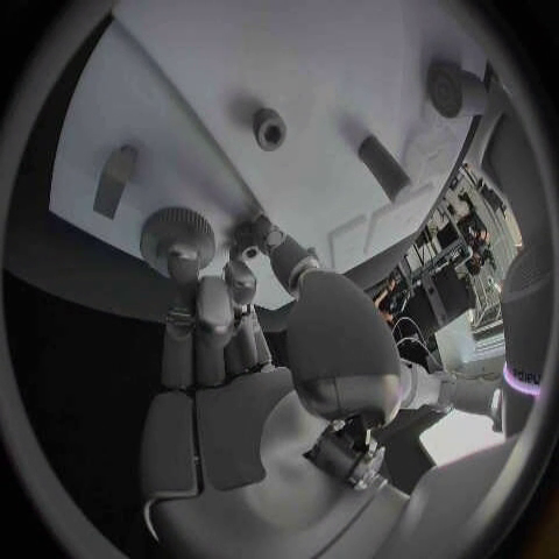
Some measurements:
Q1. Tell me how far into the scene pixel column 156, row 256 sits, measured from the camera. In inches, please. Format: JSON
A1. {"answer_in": 4.0}

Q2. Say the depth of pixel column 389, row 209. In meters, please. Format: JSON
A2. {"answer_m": 0.158}

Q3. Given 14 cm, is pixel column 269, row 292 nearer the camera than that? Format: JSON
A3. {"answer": false}

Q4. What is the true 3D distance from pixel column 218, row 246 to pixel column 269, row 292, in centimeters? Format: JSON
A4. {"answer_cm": 14.8}

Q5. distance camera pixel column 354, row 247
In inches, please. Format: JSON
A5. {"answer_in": 8.7}

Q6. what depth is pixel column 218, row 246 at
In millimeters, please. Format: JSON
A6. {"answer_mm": 137}

